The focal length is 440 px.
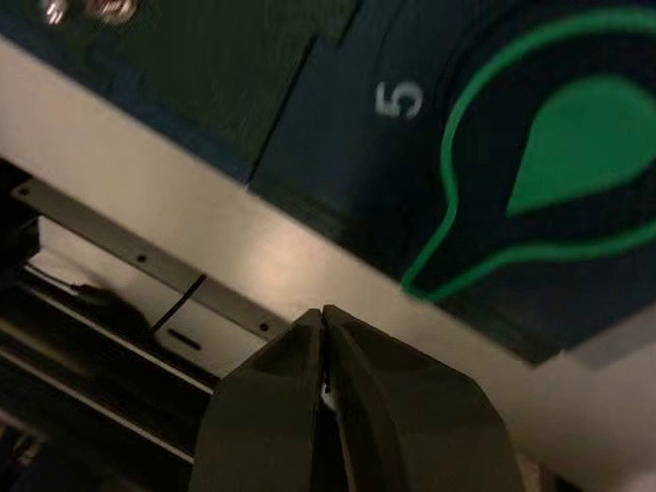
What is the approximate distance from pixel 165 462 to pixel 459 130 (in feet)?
1.024

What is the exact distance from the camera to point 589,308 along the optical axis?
0.366ft

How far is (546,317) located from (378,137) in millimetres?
65

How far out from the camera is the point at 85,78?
115mm

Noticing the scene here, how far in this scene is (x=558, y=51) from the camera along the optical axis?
66mm

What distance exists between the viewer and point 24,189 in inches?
17.59

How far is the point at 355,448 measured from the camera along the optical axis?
0.355 feet

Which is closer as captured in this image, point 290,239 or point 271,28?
point 271,28

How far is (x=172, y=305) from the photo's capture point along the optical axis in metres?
0.465

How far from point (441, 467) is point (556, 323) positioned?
6.4 cm

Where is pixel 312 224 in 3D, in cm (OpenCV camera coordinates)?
(-0.5, -0.6, 12.2)

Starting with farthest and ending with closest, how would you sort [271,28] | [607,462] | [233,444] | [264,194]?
[607,462] → [264,194] → [271,28] → [233,444]

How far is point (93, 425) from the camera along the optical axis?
11.68 inches

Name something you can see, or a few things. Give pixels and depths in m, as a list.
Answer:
- green dial (584, 155): 0.073 m

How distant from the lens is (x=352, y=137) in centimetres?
10.3

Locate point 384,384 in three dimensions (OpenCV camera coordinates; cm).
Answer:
(1.1, 2.7, 8.4)

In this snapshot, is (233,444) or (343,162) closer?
(233,444)

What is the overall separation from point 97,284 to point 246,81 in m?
0.462
